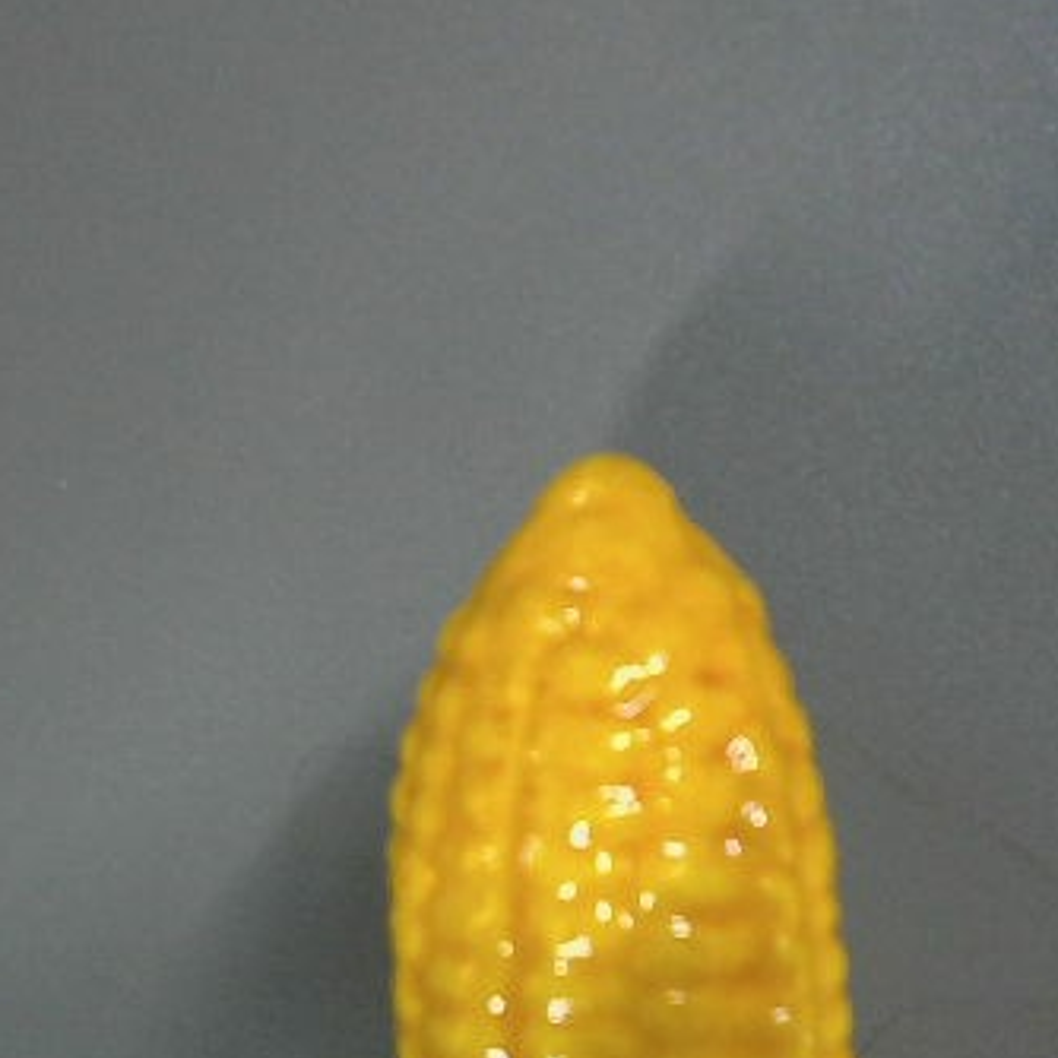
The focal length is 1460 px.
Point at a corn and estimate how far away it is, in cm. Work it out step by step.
Pixel: (622, 1015)
Edges: (397, 967), (843, 954)
Span in the image = sqrt((843 - 397)^2 + (967 - 954)^2) = 446 px
True span ≈ 4.0 cm
Depth = focal length * true span / span in the image = 1460 * 4.0 / 446 = 13.1 cm
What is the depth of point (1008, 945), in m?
0.190
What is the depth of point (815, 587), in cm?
18.9
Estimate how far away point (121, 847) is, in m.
0.203
